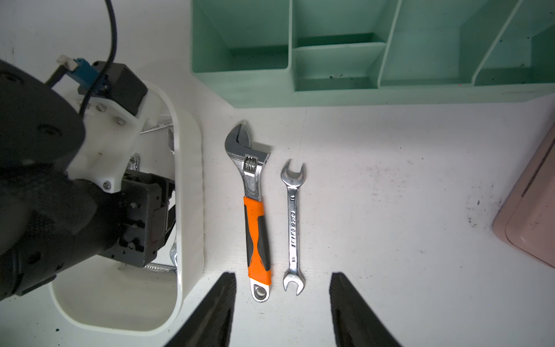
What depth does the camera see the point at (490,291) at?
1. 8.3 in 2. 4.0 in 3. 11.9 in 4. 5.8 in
1
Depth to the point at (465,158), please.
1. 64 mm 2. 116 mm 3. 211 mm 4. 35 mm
3
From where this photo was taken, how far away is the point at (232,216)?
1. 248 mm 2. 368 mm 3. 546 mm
1
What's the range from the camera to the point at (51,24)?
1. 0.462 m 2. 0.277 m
2
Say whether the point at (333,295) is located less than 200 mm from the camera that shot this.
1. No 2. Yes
2
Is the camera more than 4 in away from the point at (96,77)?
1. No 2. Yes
2
